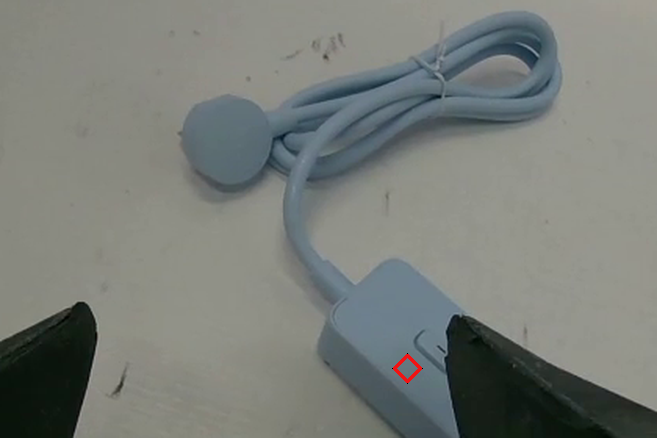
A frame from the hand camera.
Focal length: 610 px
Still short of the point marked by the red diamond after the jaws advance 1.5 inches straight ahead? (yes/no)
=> no
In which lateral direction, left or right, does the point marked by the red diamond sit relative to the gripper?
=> right
